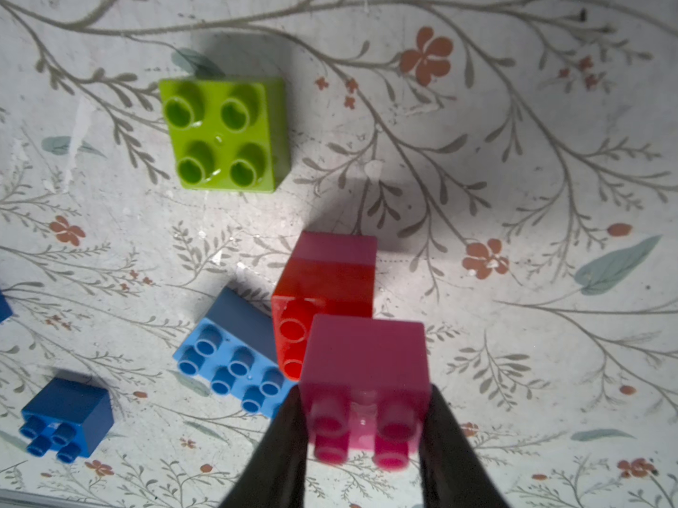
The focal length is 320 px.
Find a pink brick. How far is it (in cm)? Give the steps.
Position in the image: (363, 385)
Edge pixels: (299, 386), (429, 398)
Apparent size = √((429 − 299)² + (398 − 386)²) = 131 px
Physical size ≈ 3.1 cm
Depth = focal length × physical size / apparent size = 320 × 3.1 / 131 = 7.6 cm
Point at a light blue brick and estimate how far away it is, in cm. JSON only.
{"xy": [227, 353], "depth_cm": 13.7}
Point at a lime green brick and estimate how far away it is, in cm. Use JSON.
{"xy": [225, 117], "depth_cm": 9.1}
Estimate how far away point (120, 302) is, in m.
0.155
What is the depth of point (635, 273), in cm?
12.9
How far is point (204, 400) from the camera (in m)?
0.183
